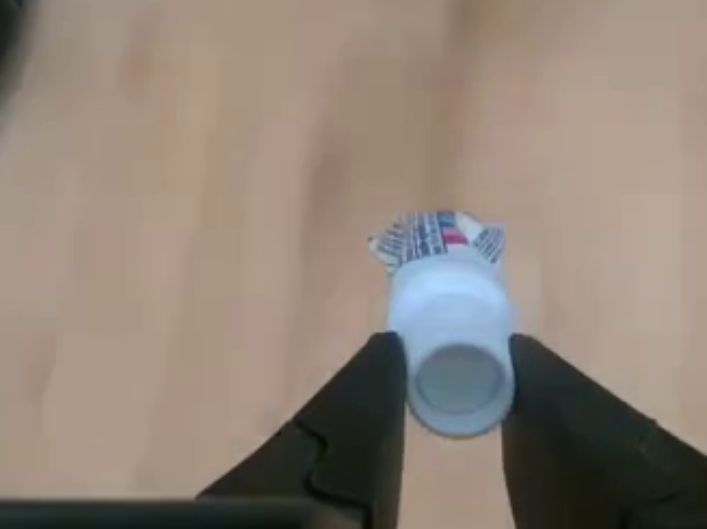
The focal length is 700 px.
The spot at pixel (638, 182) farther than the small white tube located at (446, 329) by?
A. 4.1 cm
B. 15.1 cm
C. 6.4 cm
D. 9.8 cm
B. 15.1 cm
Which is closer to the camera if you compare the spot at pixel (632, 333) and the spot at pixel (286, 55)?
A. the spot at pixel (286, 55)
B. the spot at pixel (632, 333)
B. the spot at pixel (632, 333)
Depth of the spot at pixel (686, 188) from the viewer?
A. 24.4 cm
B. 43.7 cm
A. 24.4 cm
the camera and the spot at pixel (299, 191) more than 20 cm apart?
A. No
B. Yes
B. Yes
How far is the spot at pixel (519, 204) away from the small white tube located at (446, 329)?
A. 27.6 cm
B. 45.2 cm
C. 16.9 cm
C. 16.9 cm
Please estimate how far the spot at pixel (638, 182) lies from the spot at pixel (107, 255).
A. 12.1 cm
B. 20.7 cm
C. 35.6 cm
B. 20.7 cm
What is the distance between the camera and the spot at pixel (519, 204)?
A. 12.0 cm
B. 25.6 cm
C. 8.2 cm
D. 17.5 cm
B. 25.6 cm
